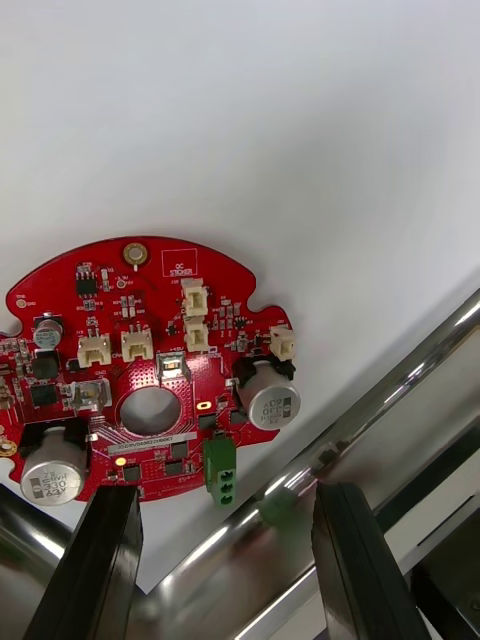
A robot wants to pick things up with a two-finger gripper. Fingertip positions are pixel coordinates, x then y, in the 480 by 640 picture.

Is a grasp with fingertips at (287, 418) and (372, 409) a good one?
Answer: No

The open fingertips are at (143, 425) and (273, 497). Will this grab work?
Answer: No

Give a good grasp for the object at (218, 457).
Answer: [[167, 462], [261, 462]]

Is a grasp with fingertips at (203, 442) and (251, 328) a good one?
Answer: No

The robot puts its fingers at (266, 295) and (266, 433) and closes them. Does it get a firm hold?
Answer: Yes

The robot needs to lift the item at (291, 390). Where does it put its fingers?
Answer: [[200, 373], [319, 365]]

